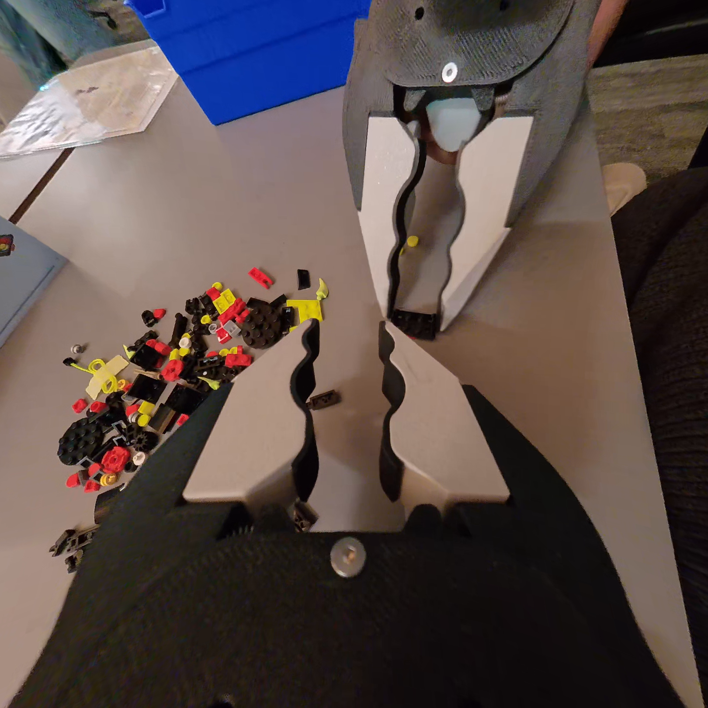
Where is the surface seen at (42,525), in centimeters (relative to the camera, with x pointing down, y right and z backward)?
(10.8, -19.7, -18.8)

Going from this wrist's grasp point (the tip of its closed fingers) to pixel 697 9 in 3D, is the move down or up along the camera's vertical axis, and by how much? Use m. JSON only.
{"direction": "up", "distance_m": 0.202}

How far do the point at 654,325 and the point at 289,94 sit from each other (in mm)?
389

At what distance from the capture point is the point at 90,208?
0.326 meters

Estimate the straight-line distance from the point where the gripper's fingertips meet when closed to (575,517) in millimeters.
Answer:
113

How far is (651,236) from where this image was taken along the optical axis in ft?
0.609

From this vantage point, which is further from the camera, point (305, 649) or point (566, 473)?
point (566, 473)

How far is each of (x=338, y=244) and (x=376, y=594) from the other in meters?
0.225

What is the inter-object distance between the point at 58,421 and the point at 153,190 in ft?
0.799

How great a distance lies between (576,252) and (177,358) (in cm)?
28.1

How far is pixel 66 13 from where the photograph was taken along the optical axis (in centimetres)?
126.4

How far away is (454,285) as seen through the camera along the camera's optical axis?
155 mm

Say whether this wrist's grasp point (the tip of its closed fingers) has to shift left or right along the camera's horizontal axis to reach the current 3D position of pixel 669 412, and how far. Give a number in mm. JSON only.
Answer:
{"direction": "right", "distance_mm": 137}

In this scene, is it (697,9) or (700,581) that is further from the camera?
(697,9)

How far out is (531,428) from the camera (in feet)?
0.511

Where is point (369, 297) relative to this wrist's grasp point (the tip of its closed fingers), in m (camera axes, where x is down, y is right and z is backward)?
(-0.025, 0.011, -0.056)

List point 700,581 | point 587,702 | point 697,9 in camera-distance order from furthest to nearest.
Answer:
point 697,9
point 700,581
point 587,702

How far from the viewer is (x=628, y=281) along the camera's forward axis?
0.592ft

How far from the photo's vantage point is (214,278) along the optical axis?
245 millimetres

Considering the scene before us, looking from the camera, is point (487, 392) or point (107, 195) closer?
point (487, 392)

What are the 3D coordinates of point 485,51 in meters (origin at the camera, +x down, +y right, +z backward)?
(-0.114, 0.049, -0.112)

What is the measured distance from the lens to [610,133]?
1151mm

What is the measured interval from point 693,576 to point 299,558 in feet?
0.544

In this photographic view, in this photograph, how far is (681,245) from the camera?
0.155 meters

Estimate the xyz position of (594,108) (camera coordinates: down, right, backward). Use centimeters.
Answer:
(-100.6, 99.0, -122.0)

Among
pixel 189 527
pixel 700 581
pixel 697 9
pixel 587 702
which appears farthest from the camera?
pixel 697 9

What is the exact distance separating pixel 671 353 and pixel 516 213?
0.096 metres
